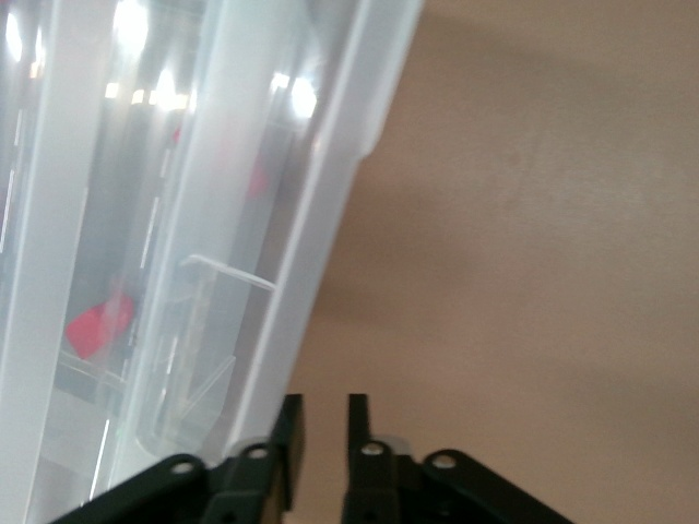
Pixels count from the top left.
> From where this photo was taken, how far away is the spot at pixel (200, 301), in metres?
0.192
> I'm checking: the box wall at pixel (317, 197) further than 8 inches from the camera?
No.
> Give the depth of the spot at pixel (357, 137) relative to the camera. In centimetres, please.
16.0
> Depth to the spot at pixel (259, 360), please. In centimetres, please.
18.2
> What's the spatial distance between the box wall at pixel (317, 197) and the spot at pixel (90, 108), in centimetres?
12.7
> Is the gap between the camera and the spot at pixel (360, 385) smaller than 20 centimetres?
No.
